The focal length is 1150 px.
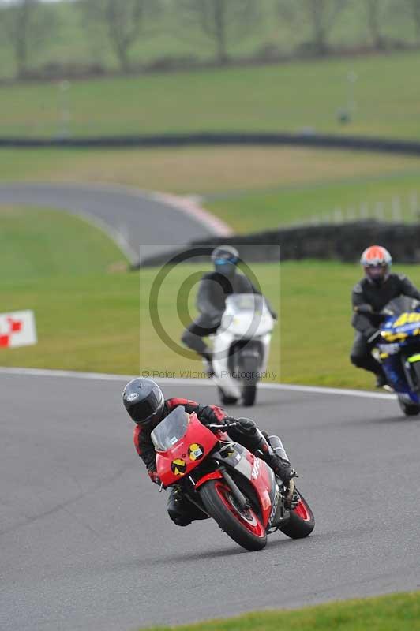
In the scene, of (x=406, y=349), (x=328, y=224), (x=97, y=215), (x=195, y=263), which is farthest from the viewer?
(x=97, y=215)

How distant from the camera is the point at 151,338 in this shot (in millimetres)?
23938

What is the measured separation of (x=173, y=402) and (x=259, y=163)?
6156cm

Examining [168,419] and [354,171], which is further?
[354,171]

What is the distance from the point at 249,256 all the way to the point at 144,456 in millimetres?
26912

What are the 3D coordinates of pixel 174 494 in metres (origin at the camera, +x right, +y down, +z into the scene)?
(-0.23, 1.16, 7.41)

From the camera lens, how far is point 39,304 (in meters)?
29.8

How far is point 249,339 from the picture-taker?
1391cm

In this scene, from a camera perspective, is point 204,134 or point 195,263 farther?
point 204,134

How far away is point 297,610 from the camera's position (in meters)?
5.47

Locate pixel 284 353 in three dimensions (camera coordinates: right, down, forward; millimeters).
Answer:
(1295, 665, 19891)

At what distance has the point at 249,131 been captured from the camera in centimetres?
7925

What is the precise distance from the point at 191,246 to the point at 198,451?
27759 millimetres

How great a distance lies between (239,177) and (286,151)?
6877 mm

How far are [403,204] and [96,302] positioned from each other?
2101 cm

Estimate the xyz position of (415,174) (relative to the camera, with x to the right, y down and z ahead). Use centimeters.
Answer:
(1059, -725, 5897)

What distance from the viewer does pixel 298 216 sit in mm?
52875

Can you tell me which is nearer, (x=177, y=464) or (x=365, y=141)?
(x=177, y=464)

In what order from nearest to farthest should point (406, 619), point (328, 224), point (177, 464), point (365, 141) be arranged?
point (406, 619)
point (177, 464)
point (328, 224)
point (365, 141)

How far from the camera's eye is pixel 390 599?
547 centimetres

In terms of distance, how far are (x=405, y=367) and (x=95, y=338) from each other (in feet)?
41.8

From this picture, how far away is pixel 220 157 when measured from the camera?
72.0 m

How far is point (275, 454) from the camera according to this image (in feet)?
25.3
